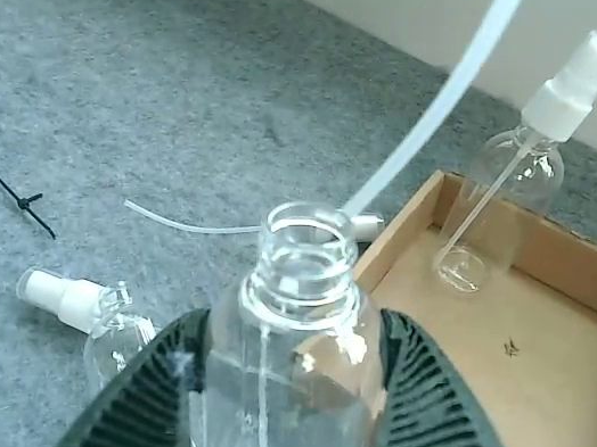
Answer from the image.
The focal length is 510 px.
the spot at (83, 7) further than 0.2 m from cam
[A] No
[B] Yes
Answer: [B] Yes
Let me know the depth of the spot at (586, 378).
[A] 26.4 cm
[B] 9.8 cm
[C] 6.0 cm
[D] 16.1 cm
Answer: [A] 26.4 cm
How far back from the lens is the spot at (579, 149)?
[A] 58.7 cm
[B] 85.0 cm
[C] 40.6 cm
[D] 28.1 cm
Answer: [C] 40.6 cm
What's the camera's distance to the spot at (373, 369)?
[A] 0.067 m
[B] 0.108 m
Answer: [B] 0.108 m
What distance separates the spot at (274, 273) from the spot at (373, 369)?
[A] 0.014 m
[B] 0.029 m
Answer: [B] 0.029 m
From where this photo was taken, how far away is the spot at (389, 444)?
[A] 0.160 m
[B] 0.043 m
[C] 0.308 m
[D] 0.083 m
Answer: [D] 0.083 m
